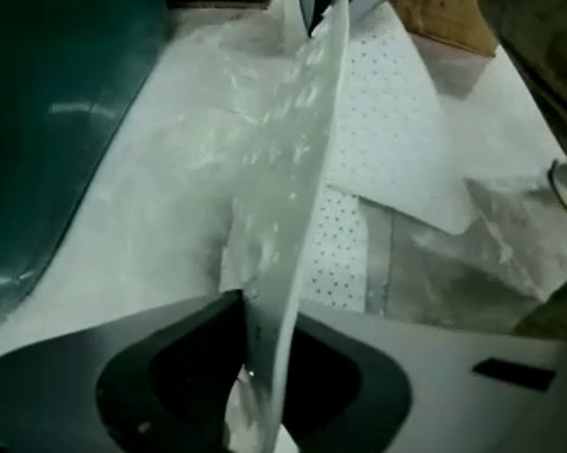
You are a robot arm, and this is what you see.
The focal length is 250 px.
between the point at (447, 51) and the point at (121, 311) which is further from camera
The point at (447, 51).
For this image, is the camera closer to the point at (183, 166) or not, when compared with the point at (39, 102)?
No.
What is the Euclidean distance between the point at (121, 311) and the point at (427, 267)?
417 mm.
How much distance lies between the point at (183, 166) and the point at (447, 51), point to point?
813 mm.
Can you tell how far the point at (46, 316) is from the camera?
271 mm.
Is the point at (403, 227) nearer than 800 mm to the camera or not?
Yes.
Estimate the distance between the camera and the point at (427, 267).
363 mm.
